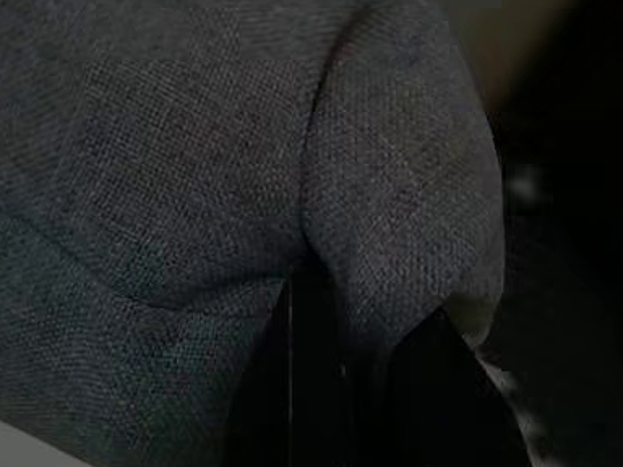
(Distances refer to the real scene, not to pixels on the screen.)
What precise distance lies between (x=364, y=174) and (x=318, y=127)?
1.0cm

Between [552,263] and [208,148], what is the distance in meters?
0.90

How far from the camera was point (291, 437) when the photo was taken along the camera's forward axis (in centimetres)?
6.9

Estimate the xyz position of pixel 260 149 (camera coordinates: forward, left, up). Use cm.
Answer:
(9.0, 0.7, 1.2)

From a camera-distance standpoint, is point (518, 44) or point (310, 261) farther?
point (518, 44)

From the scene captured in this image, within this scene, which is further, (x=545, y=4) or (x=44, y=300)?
(x=545, y=4)

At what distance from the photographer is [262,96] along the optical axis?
9.0 cm

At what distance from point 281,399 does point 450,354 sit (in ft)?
0.07

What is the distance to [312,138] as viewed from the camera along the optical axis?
9.0cm

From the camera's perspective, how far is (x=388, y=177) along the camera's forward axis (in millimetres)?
86

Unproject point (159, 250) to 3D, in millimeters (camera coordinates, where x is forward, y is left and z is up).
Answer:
(91, 21, -2)

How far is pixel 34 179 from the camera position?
0.09 meters

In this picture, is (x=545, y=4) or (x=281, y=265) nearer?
(x=281, y=265)

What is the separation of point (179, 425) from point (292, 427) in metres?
0.03

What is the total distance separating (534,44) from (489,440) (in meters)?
0.83

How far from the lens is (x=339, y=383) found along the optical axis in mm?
74

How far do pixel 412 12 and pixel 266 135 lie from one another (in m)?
0.03

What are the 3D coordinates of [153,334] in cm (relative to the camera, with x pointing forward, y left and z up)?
(9.3, 2.2, -1.4)

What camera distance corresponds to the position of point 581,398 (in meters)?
0.87

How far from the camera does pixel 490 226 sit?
9.0 cm

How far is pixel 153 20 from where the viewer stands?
0.09 meters
